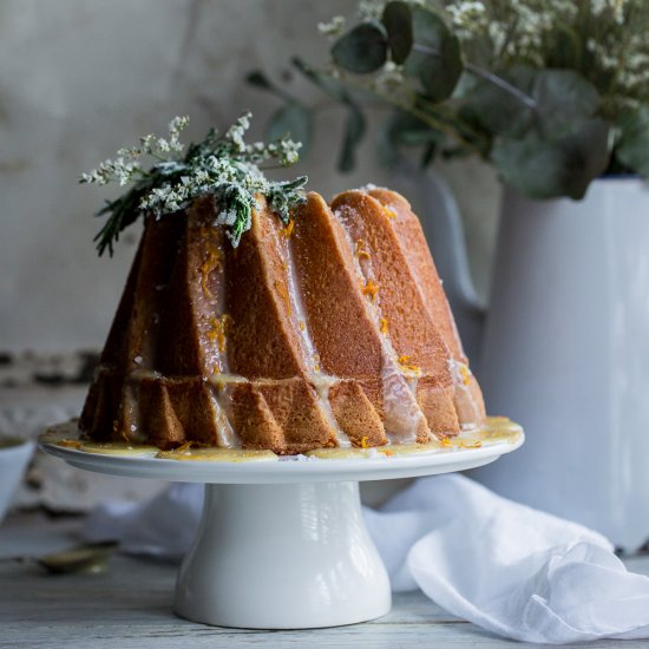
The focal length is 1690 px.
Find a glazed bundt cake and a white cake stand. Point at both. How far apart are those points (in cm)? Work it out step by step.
Glazed bundt cake: at (270, 310), depth ≈ 93.2 cm
White cake stand: at (282, 535), depth ≈ 97.3 cm
Difference in the image plane ≈ 12.9 cm
Depth difference = 97.3 − 93.2 = 4.1 cm
Total distance = √(difference in the image plane² + depth difference²) = √(12.9² + 4.1²) = 13.5 cm
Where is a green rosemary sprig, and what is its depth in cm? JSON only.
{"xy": [197, 179], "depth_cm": 94.3}
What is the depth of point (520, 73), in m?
1.157
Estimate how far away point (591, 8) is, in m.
1.187
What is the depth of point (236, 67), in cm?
140.0
